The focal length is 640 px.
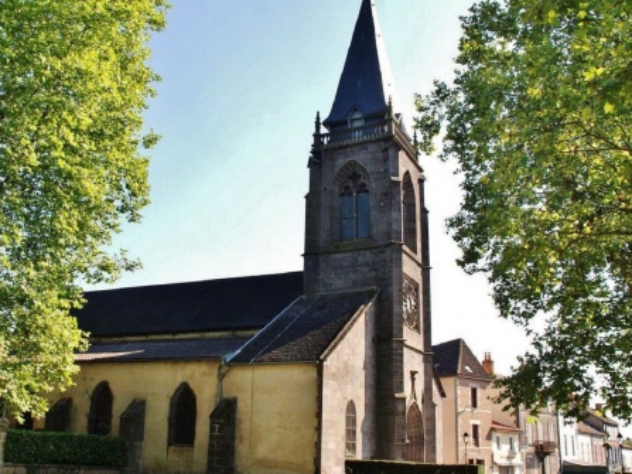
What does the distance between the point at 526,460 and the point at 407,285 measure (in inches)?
1191

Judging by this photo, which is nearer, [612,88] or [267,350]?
[612,88]

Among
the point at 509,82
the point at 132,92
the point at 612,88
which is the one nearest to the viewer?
the point at 612,88

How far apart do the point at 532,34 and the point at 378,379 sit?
43.9ft

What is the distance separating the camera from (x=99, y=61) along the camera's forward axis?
16.2 metres

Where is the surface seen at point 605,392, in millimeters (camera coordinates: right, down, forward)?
(6937, 3734, 15847)

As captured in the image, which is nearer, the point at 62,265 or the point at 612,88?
the point at 612,88

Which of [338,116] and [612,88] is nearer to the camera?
[612,88]

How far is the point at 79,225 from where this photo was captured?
16.2m

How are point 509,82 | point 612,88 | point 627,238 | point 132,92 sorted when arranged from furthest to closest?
point 132,92
point 509,82
point 627,238
point 612,88

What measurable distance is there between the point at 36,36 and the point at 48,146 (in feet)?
8.39

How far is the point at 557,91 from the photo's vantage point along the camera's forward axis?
10.7m

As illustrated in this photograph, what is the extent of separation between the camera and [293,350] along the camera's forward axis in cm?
2132

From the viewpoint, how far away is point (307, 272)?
26533 millimetres

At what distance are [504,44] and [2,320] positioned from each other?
13827mm

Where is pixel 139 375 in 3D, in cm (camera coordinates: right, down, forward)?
(-692, 543, 2466)

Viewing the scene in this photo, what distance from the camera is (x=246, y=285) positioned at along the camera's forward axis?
95.3 feet

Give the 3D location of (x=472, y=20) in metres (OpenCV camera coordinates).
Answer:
(4.48, -6.20, 18.66)

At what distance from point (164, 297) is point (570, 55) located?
22.8 metres

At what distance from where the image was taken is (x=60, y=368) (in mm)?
15066

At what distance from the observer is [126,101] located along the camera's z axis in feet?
57.3

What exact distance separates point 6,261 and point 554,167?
1130 centimetres

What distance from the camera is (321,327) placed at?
73.8 ft
